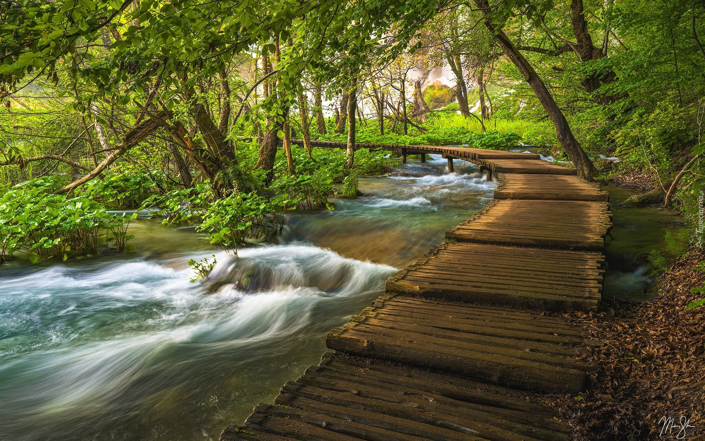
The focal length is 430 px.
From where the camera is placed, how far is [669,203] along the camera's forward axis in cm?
753

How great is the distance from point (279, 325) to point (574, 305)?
330 cm

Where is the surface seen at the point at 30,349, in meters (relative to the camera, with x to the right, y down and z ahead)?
(-3.51, 1.41, 4.64)

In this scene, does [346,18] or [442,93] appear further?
[442,93]

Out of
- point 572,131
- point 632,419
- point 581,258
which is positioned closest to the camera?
point 632,419

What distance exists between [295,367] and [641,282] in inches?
160

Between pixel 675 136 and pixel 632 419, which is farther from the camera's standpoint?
pixel 675 136

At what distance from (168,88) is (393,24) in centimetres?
546

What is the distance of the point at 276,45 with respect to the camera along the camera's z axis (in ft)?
27.7

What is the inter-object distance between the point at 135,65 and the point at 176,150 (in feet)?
18.4

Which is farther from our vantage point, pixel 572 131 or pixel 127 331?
pixel 572 131

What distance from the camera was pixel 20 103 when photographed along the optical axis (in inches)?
307

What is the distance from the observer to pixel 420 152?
16.6 meters

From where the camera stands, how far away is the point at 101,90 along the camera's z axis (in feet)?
8.25

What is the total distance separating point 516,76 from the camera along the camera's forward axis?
40.2 ft

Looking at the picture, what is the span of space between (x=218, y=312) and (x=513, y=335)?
13.0 feet

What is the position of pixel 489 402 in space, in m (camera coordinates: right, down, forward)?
(0.70, 0.92, 2.17)

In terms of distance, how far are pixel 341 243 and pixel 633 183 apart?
7.63 meters

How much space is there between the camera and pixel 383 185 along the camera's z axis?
43.7 ft

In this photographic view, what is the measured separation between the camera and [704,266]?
287 centimetres

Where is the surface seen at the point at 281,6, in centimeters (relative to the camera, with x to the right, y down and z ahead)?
(-45, -137, 272)

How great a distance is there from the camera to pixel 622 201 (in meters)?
8.95

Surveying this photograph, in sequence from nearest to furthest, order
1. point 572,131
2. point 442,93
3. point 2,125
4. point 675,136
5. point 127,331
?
1. point 127,331
2. point 2,125
3. point 675,136
4. point 572,131
5. point 442,93
